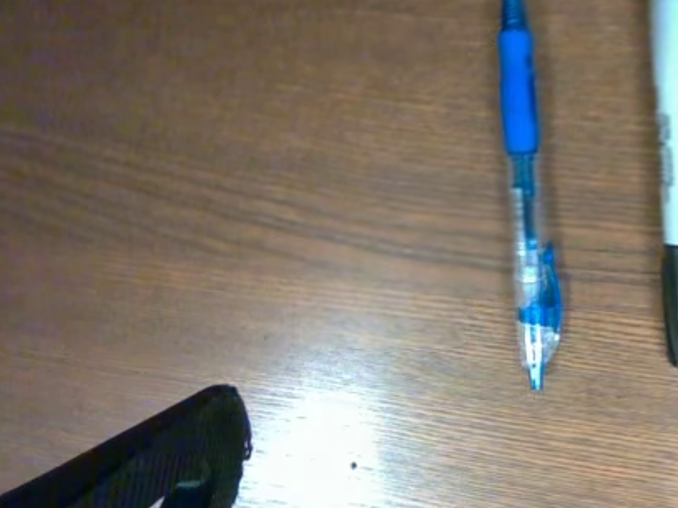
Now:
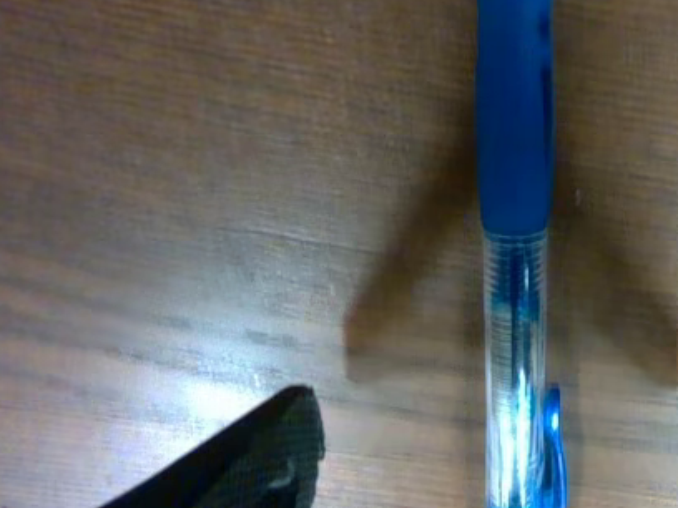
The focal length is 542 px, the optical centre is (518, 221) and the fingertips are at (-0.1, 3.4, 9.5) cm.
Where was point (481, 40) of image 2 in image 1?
[501, 68]
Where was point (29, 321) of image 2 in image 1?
[293, 224]
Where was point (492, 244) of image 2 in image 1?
[511, 162]
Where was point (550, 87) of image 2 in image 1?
[534, 87]
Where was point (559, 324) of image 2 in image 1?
[551, 207]
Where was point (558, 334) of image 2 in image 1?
[551, 213]
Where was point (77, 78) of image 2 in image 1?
[329, 102]
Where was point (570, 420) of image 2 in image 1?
[561, 265]
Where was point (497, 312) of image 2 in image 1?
[514, 193]
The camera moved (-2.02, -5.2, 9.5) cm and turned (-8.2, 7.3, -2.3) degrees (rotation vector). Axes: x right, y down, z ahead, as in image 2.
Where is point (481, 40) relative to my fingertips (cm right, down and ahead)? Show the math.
In image 1: (501, 68)
Lens distortion: small
Without the rotation = (501, 68) rotated by (8.2, -7.3, 2.3) degrees = (437, -24)
Disparity in y = -24 − 40 = -64 px
Pixels from centre = -24 − 221 = -245 px
Depth = (focal length × move down − pixels from centre × move ahead) ÷ disparity = (542 × (-5.2) − (-245) × 9.5) ÷ (-64) = (-2818.4 − (-2327.5)) ÷ (-64) = -490.9 ÷ (-64) = 7.7 cm
Right of the camera = (x − centre x) × depth ÷ focal length = (481 − 518) × 7.7 ÷ 542 = -0.5 cm
Down from the camera = (y − centre y) × depth ÷ focal length = (40 − 221) × 7.7 ÷ 542 = -2.6 cm
Offset = (right, down, depth) − fingertips = (-0.5, -2.6, 7.7) − (-0.1, 3.4, 9.5) = (-0.4, -6.0, -1.8) cm
If I closed now, would that point be between the fingertips? no
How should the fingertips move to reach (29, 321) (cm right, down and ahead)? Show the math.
In image 1: (293, 224)
Lens distortion: small
Without the rotation = (293, 224) rotated by (8.2, -7.3, 2.3) degrees = (206, 132)
Disparity in y = 132 − 321 = -189 px
Pixels from centre = 132 − 221 = -89 px
Depth = (focal length × move down − pixels from centre × move ahead) ÷ disparity = (542 × (-5.2) − (-89) × 9.5) ÷ (-189) = (-2818.4 − (-845.5)) ÷ (-189) = -1972.9 ÷ (-189) = 10.4 cm
Right of the camera = (x − centre x) × depth ÷ focal length = (29 − 518) × 10.4 ÷ 542 = -9.4 cm
Down from the camera = (y − centre y) × depth ÷ focal length = (321 − 221) × 10.4 ÷ 542 = 1.9 cm
Offset = (right, down, depth) − fingertips = (-9.4, 1.9, 10.4) − (-0.1, 3.4, 9.5) = (-9.3, -1.5, 0.9) cm
If I closed now, would that point be between the fingertips? no
